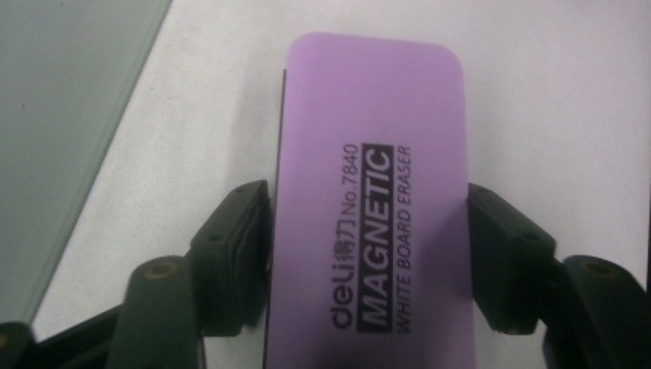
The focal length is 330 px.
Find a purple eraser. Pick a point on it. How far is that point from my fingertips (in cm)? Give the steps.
Where the fingertips would meet: at (354, 206), depth ≈ 11.4 cm
Purple eraser: at (372, 306), depth ≈ 7.0 cm
Ahead = object depth - fingertip depth = 7.0 - 11.4 = -4.4 cm
Right of the fingertips ≈ 0.0 cm
Down from the fingertips ≈ 1.8 cm
Distance = √(ahead² + right² + down²) = √((-4.4)² + 0.0² + 1.8²) = 4.8 cm
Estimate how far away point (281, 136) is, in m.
0.077
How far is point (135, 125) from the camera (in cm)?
11.1
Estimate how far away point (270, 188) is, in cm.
11.1
